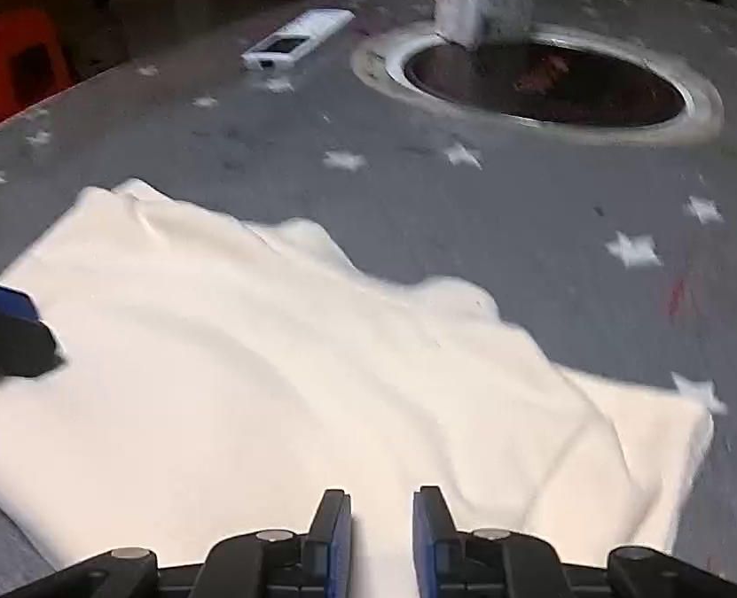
Input: Can you tell if the garment seen at <291, 372> is more than 50 centimeters away from the camera? (Y/N)
Output: N
Input: Can you tell if the spot at pixel <481, 385> is more than 8.4 centimeters away from the camera? (Y/N)
Output: Y
Input: Can you tell if the spot at pixel <626, 167> is more than 70 centimeters away from the camera? (Y/N)
Output: N
Input: Can you tell if the spot at pixel <719, 311> is more than 10 centimeters away from the camera? (Y/N)
Output: Y
Input: Can you tell if the spot at pixel <352, 187> is more than 14 centimeters away from the camera? (Y/N)
Output: Y
Input: Can you tell if the spot at pixel <509, 380> is more than 50 centimeters away from the camera? (Y/N)
Output: N
